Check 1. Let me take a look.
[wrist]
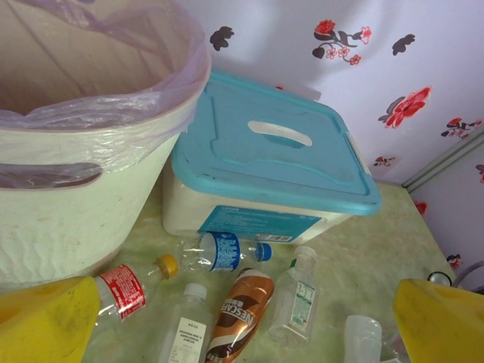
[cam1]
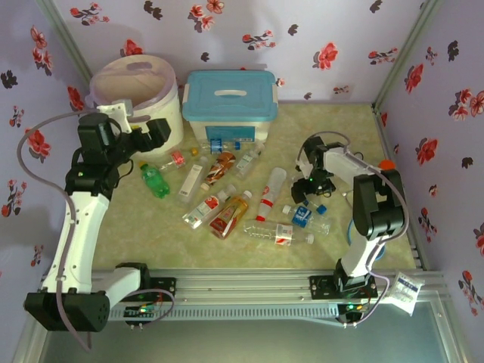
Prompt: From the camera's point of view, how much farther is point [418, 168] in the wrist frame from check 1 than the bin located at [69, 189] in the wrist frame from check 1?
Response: 27.5 inches

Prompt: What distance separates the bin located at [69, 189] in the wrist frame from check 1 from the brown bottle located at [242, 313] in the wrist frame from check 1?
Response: 11.2 inches

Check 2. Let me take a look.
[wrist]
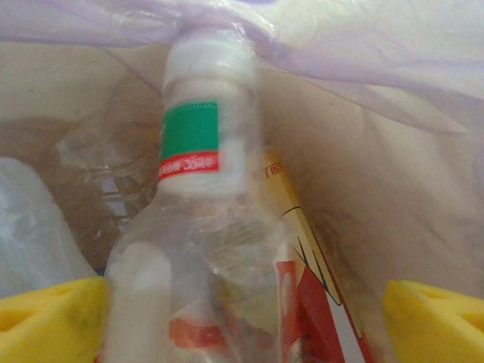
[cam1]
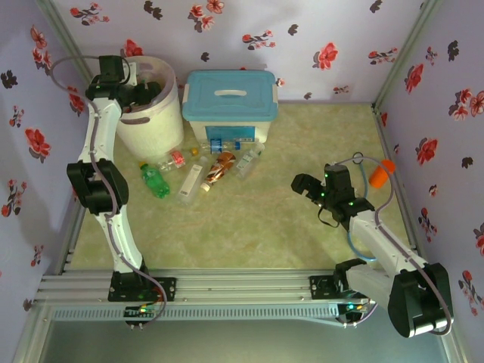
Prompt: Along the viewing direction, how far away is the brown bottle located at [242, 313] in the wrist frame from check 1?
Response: 15.2 inches

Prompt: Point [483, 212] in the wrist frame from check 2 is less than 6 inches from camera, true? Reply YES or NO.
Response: NO

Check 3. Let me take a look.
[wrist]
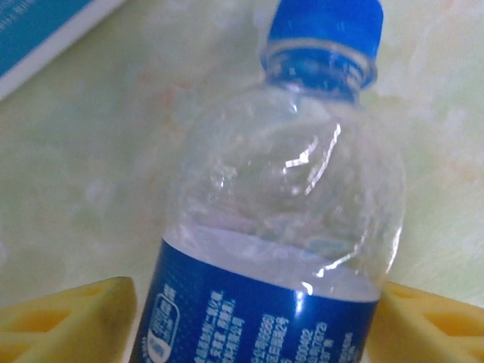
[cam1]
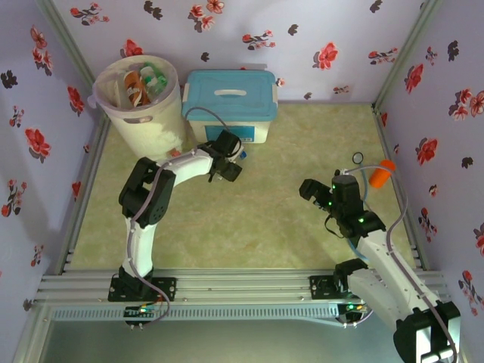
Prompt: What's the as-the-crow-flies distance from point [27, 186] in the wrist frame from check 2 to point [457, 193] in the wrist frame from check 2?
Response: 9.8 inches

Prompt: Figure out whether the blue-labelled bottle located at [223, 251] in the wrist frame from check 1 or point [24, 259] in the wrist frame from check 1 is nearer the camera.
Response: point [24, 259] in the wrist frame from check 1

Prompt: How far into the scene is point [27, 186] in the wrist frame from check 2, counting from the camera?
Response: 5.2 inches

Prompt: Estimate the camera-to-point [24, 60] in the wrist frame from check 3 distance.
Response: 4.4 inches

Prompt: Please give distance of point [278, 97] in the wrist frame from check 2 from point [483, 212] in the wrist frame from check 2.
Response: 6.2 inches

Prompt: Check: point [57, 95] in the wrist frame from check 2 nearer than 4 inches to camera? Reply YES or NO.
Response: NO

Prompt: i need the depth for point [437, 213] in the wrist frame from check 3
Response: 3.8 inches

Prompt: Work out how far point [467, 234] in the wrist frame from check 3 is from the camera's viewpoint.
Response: 3.8 inches

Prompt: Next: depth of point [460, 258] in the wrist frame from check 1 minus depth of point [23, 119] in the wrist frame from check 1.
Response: 25.9 inches

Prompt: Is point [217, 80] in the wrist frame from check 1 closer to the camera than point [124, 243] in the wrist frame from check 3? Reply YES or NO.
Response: NO

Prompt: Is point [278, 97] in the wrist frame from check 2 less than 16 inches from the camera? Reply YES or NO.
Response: YES

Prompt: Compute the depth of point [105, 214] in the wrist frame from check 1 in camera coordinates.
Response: 9.6 inches

